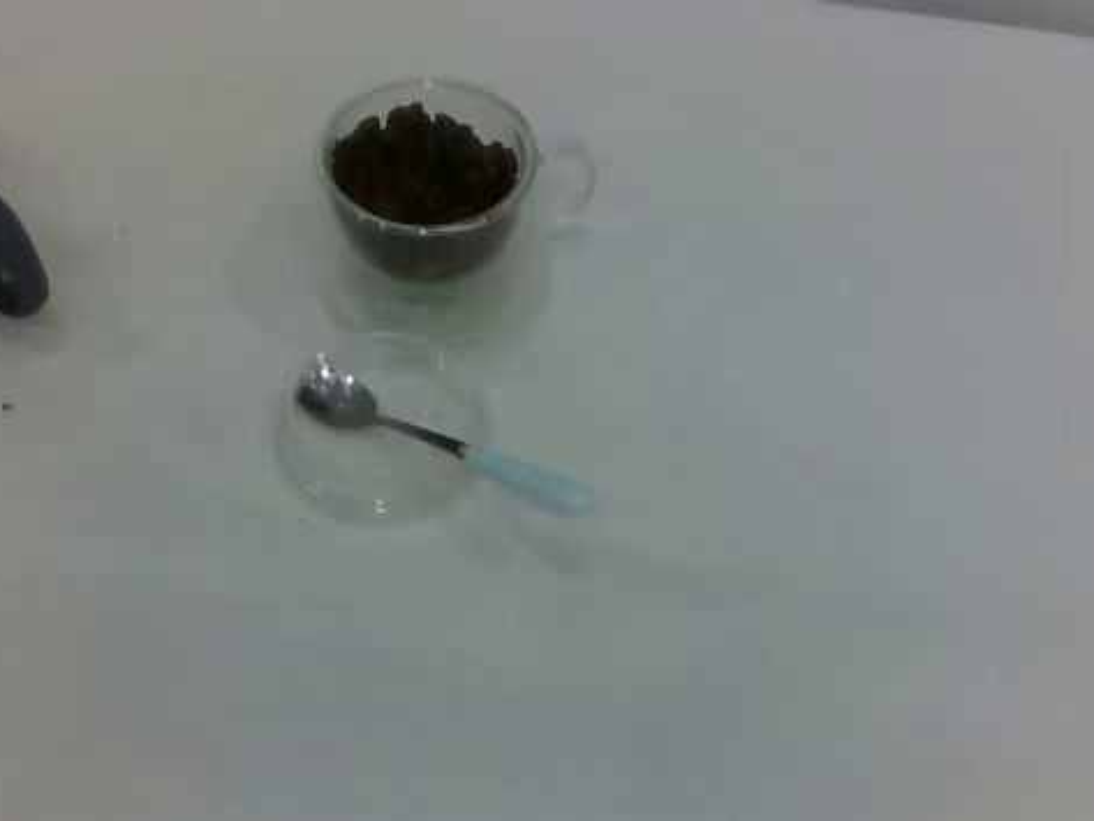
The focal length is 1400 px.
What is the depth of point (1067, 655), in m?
0.522
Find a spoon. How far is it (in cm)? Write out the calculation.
Pixel: (329, 394)
Endpoints: (302, 378), (578, 515)
Size in the image = √((578 − 302)² + (515 − 378)²) = 308 px
True size ≈ 12.6 cm
Distance = focal length × true size / size in the image = 1400 × 12.6 / 308 = 57.3 cm
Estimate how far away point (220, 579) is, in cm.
52.5
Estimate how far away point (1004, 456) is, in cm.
56.8
